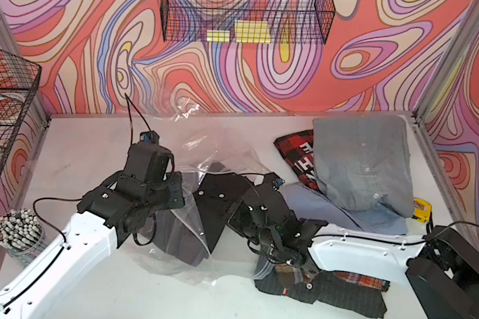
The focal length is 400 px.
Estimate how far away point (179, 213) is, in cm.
79.9
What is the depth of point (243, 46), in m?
1.10
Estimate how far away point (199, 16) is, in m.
1.03
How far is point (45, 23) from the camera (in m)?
1.03
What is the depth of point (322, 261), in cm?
63.0
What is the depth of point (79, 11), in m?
1.01
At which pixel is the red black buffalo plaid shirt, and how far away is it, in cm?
(298, 150), 108.8 cm
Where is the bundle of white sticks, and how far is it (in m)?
(20, 229), 0.769 m
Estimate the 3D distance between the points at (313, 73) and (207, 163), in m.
0.47
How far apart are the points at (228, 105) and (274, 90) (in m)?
0.15
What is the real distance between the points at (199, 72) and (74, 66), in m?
0.36
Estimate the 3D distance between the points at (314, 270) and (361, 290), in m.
0.28
